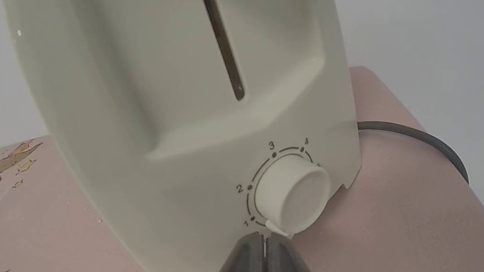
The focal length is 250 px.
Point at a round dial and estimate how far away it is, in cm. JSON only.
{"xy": [294, 188], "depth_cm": 8.1}
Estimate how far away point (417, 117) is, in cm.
33.2
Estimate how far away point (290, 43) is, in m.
0.092
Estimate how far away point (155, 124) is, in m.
0.068
